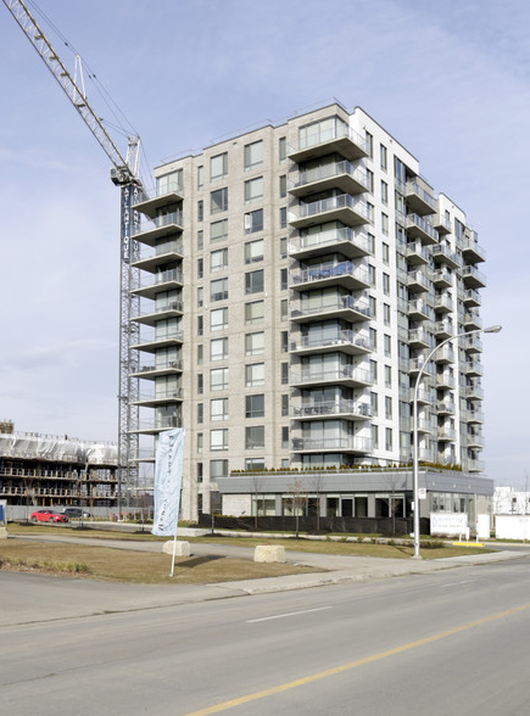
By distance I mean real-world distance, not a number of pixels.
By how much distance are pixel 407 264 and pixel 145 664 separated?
65.3 m

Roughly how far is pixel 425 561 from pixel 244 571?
10931 millimetres

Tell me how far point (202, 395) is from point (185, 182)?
19.7 m

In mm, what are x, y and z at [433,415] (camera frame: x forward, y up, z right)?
(75216, -5425, 15805)

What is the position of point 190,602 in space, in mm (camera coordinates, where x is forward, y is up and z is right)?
(19827, -5986, -1822)

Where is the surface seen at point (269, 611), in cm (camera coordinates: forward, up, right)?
(1731, -544, 11)

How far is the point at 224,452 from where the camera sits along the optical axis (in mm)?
67716

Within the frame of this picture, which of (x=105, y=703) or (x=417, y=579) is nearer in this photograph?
(x=105, y=703)

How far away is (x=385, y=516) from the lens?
5707cm

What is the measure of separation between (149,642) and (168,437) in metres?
12.5

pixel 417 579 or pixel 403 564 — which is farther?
pixel 403 564

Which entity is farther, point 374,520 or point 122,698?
point 374,520

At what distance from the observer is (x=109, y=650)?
11.9 metres

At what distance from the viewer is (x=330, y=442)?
6115cm

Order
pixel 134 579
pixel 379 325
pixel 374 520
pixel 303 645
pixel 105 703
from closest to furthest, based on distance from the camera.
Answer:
pixel 105 703 < pixel 303 645 < pixel 134 579 < pixel 374 520 < pixel 379 325

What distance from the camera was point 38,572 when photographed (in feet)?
83.1

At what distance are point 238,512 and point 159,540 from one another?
61.7 feet

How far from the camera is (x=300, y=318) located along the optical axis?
62.9 meters

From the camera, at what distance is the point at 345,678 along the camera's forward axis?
951 centimetres

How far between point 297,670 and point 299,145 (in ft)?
190

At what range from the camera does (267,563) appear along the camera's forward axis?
99.3 ft

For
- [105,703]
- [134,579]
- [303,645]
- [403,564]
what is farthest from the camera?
[403,564]

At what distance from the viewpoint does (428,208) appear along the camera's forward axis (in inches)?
2954
